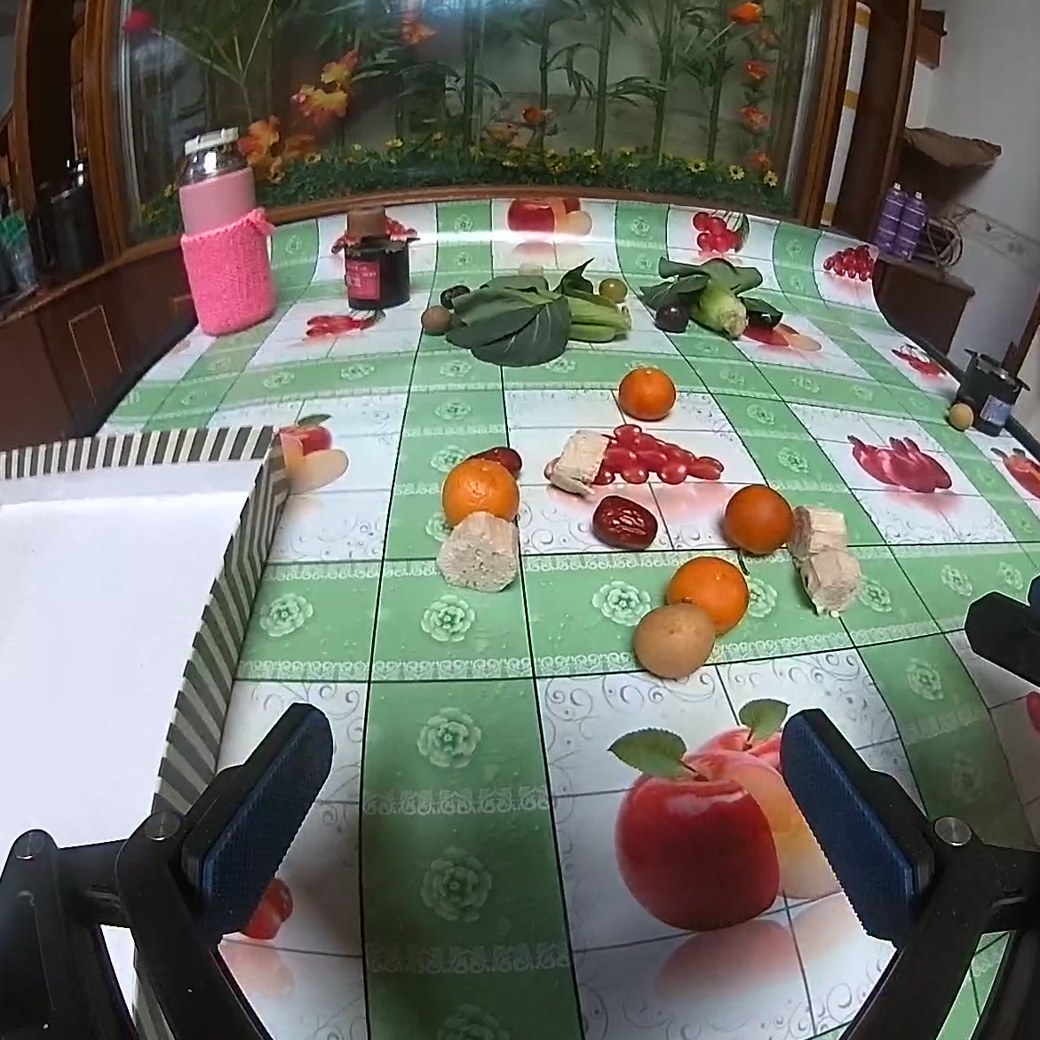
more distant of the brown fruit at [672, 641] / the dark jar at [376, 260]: The dark jar.
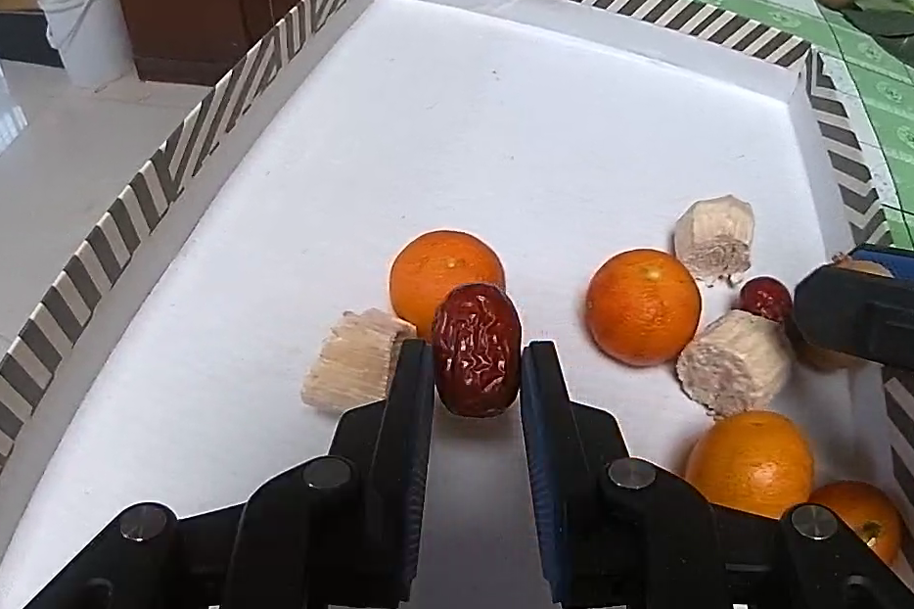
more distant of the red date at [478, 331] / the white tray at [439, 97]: The white tray.
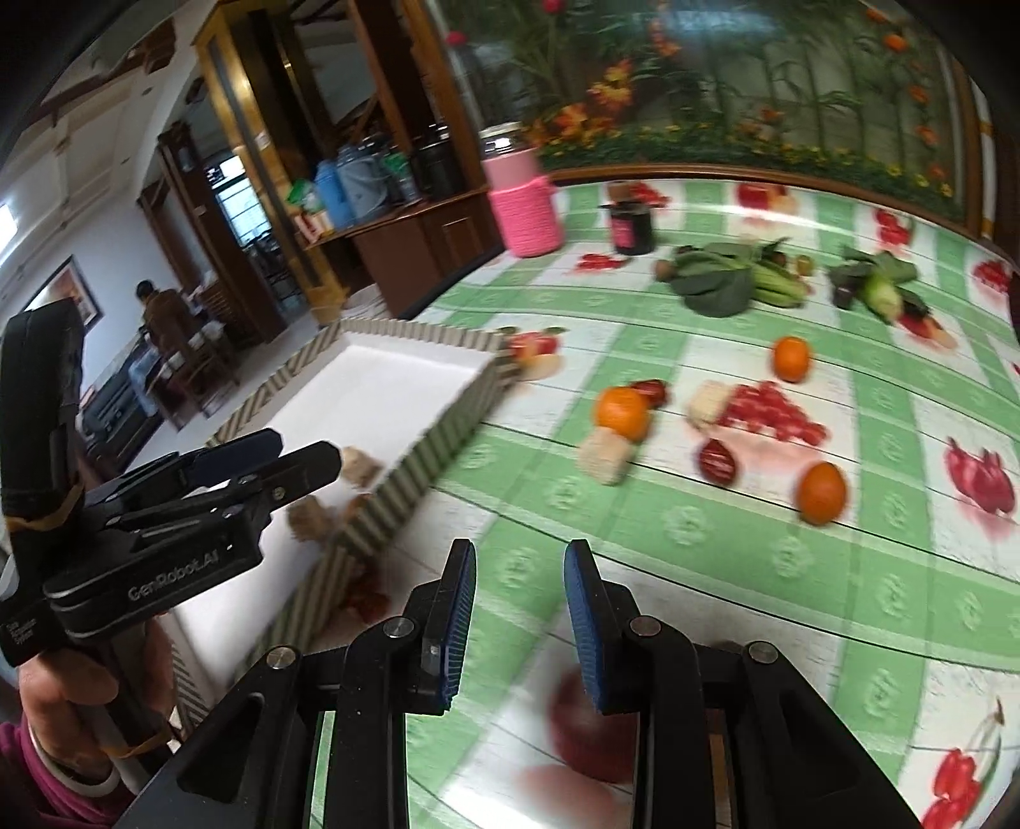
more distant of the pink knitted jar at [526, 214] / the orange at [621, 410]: The pink knitted jar.
